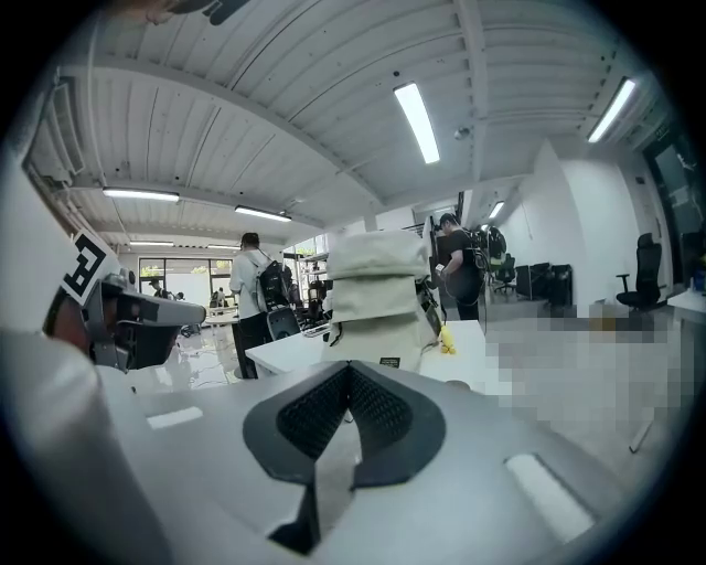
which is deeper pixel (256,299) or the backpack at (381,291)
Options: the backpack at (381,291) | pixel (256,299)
pixel (256,299)
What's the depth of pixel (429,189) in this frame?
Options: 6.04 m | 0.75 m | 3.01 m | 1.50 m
3.01 m
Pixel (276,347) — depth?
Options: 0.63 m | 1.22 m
0.63 m
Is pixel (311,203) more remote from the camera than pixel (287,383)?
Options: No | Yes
Yes
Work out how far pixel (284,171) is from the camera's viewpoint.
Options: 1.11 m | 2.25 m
2.25 m
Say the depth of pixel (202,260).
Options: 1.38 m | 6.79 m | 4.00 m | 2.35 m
4.00 m
